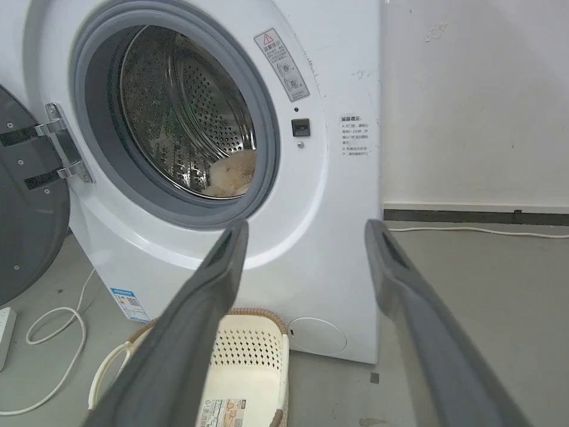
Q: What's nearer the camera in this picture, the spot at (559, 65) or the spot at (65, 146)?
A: spot at (65, 146)
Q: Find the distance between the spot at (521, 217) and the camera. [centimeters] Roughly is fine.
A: 84
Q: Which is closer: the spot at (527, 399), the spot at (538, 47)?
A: spot at (527, 399)
